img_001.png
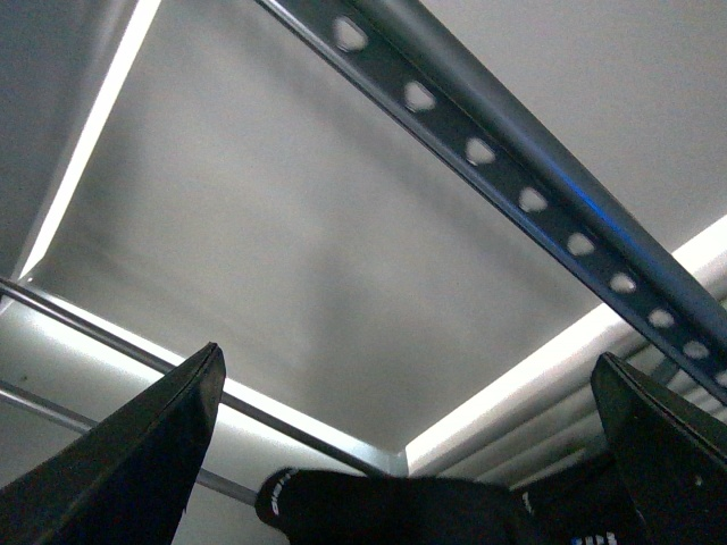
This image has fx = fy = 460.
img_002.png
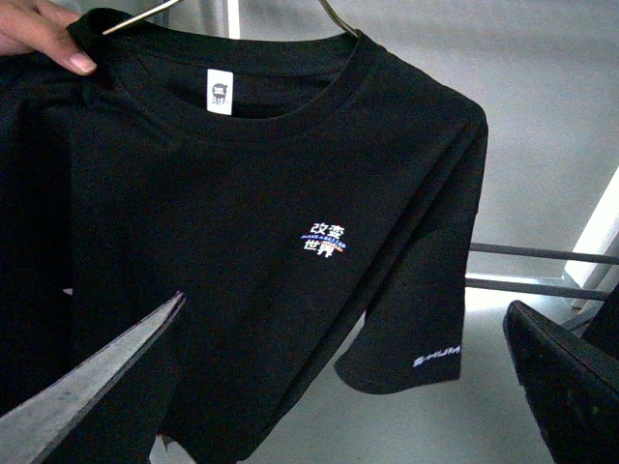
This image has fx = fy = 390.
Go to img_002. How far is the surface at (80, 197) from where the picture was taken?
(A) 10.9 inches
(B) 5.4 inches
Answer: A
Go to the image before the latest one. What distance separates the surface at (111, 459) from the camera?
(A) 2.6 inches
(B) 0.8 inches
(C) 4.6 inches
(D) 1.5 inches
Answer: A
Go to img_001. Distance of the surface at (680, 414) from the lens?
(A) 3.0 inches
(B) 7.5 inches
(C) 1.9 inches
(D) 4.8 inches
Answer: A
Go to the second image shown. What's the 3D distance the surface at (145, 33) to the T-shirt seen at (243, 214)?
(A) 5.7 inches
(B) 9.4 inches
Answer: A
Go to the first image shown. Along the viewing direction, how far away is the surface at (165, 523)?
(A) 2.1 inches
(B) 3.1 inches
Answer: B
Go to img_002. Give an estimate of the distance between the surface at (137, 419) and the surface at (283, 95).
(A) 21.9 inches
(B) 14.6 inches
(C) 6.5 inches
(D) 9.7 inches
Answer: D
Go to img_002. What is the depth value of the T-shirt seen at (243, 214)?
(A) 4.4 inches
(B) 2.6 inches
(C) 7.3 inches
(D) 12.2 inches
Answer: D
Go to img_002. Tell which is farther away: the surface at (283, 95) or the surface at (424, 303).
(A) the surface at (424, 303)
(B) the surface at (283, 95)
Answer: A
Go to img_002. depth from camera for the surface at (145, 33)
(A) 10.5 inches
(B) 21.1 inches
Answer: A
